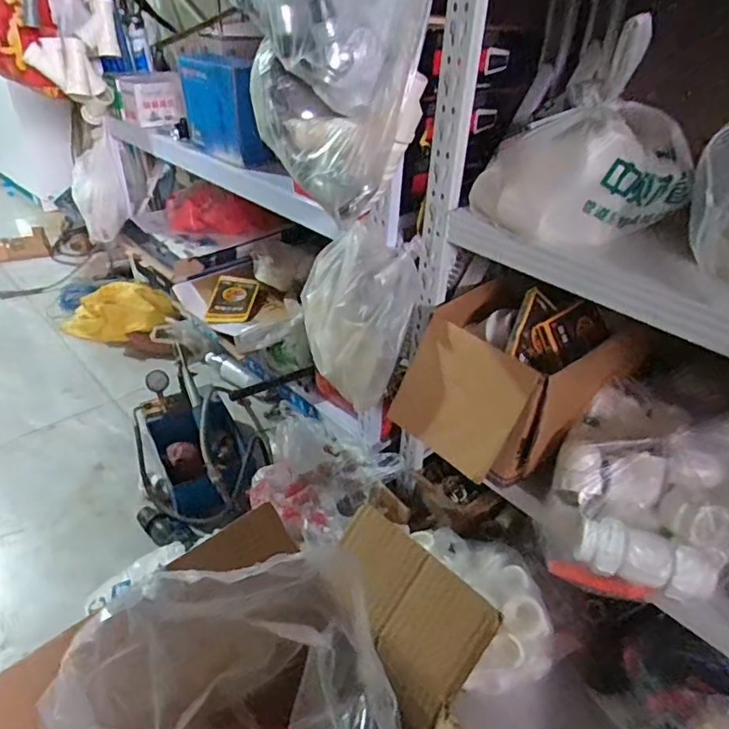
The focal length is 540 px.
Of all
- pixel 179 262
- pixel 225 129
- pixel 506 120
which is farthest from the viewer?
pixel 179 262

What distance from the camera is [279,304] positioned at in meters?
1.50

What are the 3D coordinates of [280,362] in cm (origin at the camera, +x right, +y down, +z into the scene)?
(-21.6, -0.4, 137.9)

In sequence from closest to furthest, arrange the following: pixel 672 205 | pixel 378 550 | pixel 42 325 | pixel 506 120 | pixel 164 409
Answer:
pixel 378 550, pixel 672 205, pixel 506 120, pixel 164 409, pixel 42 325

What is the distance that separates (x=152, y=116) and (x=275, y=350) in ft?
2.36

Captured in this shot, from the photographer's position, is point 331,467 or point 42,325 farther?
point 42,325

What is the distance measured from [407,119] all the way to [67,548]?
1.04 meters

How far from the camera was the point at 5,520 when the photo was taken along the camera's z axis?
1155 millimetres

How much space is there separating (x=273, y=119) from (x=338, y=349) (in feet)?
1.22

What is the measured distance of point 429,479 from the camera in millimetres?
1166

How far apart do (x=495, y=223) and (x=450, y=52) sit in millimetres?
231

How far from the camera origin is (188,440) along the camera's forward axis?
1237mm

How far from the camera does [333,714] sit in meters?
0.44

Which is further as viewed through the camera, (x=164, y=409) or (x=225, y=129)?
(x=164, y=409)

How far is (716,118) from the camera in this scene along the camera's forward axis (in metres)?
0.70

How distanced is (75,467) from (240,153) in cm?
83.1

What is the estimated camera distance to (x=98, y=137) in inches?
61.09

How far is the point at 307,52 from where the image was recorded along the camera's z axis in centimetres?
64.1

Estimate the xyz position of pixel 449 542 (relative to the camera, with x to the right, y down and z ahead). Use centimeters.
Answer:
(15.9, 33.3, 100.9)

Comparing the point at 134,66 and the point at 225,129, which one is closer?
the point at 225,129

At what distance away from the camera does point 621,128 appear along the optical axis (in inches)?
25.51

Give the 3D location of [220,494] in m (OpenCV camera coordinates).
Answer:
(-0.299, 0.269, 1.115)

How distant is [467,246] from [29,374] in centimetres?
138.6
